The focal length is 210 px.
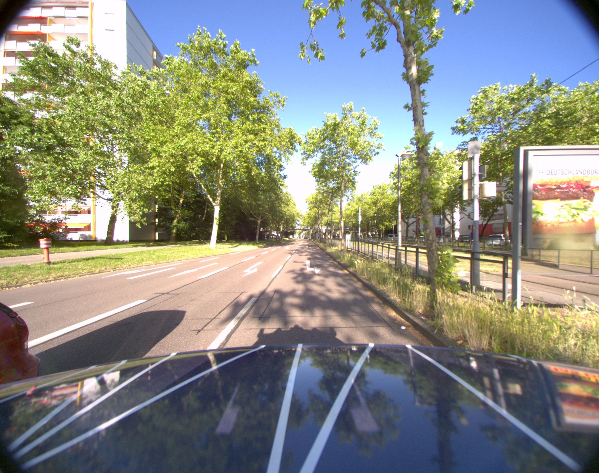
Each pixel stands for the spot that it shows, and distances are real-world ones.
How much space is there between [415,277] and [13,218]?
23616mm

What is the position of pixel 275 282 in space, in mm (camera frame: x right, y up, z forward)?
(-957, -1642, 7973)

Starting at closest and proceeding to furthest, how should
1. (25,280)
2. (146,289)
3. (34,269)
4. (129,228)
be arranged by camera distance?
(146,289), (25,280), (34,269), (129,228)

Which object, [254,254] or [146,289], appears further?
[254,254]

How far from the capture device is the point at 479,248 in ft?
17.9

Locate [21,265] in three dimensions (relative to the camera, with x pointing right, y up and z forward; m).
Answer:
(-13.87, -1.30, 10.44)

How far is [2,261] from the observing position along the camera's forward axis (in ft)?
37.8

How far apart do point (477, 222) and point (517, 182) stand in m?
2.65

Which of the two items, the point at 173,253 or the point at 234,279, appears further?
the point at 173,253

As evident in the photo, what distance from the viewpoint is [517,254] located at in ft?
10.7

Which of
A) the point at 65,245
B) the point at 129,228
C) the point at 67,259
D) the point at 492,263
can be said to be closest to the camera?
the point at 492,263

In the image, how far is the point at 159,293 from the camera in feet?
22.5

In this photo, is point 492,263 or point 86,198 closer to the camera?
point 492,263

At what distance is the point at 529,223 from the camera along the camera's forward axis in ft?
10.4

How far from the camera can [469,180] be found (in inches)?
225

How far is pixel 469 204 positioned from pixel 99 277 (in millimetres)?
14828

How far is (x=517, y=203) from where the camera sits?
3.25 meters

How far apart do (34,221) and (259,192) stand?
17981mm

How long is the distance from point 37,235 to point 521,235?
2755 centimetres

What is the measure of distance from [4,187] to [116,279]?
42.4 ft

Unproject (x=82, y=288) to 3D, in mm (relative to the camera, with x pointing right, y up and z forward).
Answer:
(-7939, -1815, 7647)

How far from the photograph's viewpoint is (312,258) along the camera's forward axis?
1599 cm

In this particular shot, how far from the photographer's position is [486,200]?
17.8 feet
